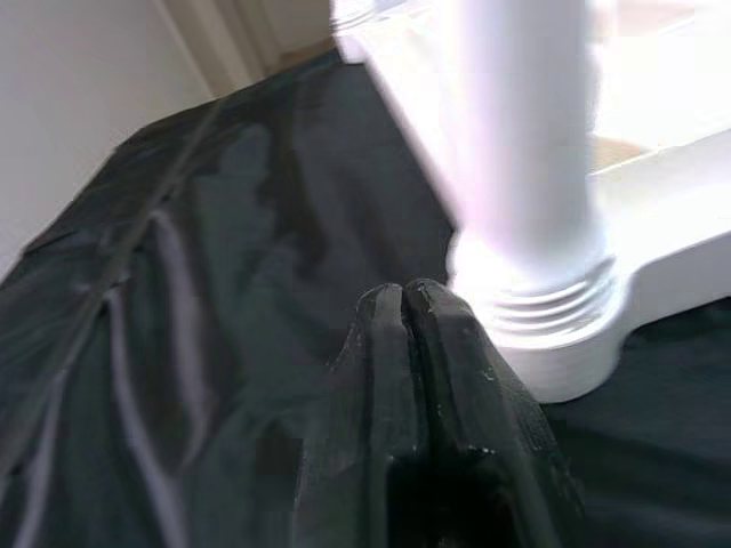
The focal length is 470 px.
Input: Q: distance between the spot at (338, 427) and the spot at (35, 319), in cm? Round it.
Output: Around 36cm.
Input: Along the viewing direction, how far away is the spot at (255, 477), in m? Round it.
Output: Around 0.18m.
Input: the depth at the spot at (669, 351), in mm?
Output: Around 159mm.
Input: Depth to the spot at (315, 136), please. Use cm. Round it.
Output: Around 40cm.
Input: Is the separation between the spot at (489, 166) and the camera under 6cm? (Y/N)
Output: N.
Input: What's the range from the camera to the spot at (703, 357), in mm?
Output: Around 154mm.
